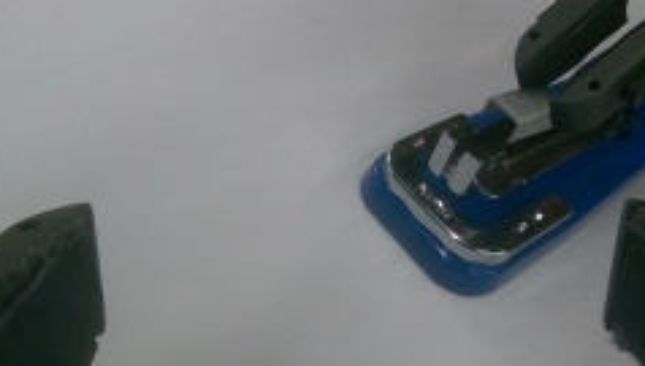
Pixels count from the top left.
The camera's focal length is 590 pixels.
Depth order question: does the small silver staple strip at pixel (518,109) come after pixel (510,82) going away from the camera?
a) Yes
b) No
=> b
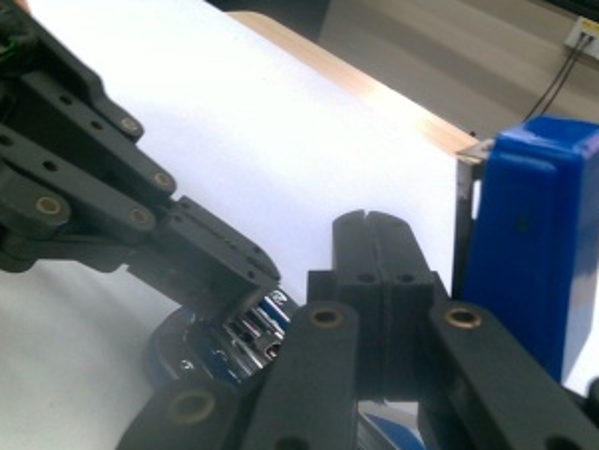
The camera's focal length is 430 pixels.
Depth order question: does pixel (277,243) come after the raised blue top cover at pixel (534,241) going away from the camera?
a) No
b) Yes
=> b
